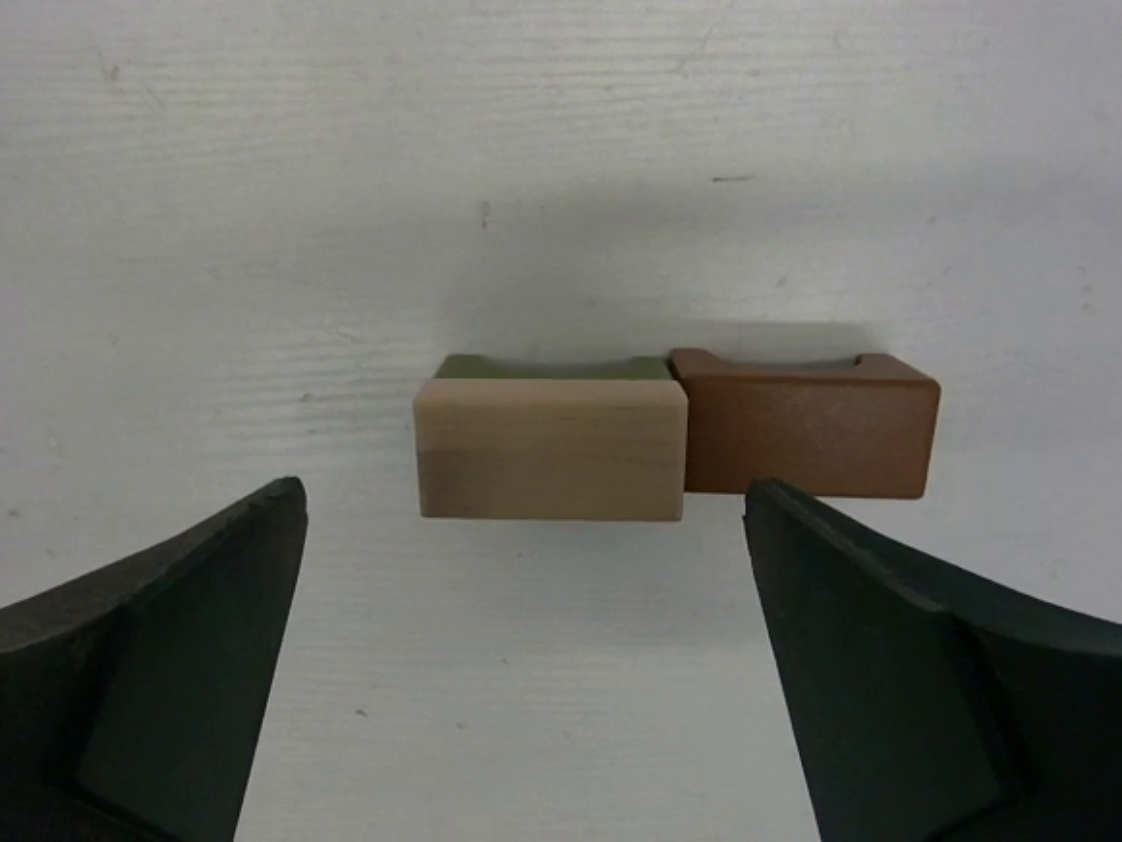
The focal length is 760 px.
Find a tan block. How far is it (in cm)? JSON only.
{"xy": [510, 447], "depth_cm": 16.3}
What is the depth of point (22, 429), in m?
0.213
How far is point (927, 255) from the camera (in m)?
0.187
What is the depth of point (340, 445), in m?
0.210
